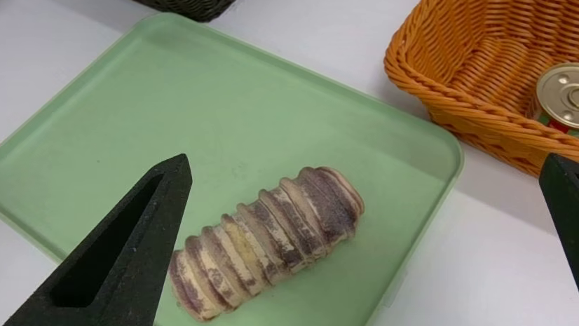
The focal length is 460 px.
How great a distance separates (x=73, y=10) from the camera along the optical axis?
576 mm

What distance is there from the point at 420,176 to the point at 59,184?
325 millimetres

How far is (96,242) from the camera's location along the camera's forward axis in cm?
8.8

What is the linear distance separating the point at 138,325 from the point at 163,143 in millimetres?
366

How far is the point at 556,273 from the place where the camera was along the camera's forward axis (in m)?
0.317

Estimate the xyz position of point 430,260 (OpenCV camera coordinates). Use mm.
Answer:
(108, 75, 339)

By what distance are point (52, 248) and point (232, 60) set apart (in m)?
0.245

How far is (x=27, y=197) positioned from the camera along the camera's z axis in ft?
1.403

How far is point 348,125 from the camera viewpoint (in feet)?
1.367

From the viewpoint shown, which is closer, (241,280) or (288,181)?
(241,280)

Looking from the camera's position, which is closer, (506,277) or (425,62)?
(506,277)

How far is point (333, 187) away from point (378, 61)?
0.176 m

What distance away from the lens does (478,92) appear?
40.3cm

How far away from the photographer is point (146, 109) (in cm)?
46.5

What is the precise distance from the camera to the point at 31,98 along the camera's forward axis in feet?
1.648

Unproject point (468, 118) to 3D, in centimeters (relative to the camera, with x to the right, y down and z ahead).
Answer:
(12.4, -3.0, 30.7)

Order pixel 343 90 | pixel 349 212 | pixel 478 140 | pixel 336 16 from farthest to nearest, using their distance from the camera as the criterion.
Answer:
pixel 336 16 > pixel 343 90 > pixel 478 140 > pixel 349 212

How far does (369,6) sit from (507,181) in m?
0.251

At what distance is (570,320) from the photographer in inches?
11.74

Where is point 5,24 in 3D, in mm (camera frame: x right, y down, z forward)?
(-339, -166, 580)

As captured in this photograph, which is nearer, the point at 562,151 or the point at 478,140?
the point at 562,151

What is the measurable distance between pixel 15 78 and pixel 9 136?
3.84 inches

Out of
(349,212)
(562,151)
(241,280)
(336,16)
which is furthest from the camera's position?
(336,16)
